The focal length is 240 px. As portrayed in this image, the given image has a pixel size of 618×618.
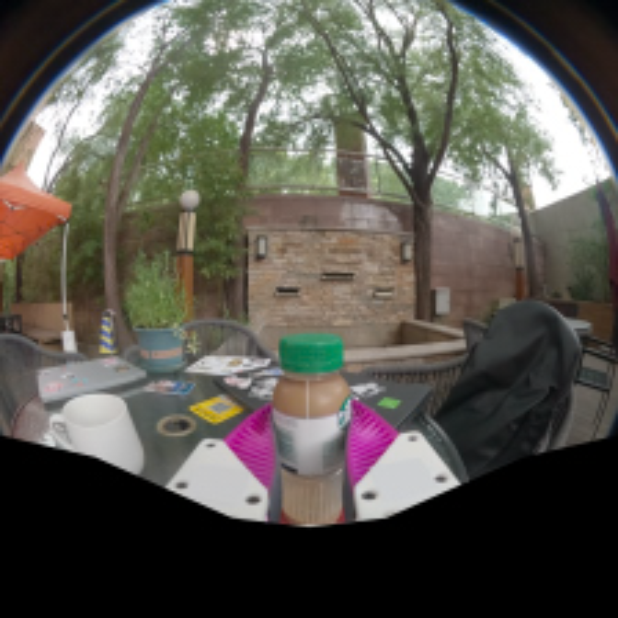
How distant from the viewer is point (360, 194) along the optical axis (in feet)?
11.26

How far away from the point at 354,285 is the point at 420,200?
183.2cm

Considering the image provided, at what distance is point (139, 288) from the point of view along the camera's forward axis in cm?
49.6

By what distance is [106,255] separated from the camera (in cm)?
231.1

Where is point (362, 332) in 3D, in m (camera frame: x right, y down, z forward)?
(0.805, 0.368, 3.555)

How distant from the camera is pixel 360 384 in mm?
423

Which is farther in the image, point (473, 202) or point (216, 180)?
point (473, 202)

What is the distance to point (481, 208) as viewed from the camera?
3.75 metres

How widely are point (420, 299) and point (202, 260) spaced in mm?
3218

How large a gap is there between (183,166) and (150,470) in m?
3.74

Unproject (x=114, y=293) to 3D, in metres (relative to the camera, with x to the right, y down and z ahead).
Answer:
(-2.679, -0.194, 2.499)

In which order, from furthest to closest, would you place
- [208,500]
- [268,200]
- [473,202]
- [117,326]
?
[473,202] → [268,200] → [117,326] → [208,500]

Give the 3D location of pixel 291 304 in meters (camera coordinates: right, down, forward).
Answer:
(-0.252, -0.043, 3.389)

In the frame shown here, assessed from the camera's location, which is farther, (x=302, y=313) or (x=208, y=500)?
(x=302, y=313)

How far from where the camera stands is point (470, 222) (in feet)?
12.33

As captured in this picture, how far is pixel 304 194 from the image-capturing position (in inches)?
130.75

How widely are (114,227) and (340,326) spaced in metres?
3.63

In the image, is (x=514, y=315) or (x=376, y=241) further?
(x=376, y=241)

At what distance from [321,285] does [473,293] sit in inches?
120.74

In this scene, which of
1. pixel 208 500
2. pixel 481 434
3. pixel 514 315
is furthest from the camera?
pixel 514 315

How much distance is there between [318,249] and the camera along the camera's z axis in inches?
131.83

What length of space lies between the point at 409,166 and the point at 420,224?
101.5 cm

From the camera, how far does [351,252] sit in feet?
11.19
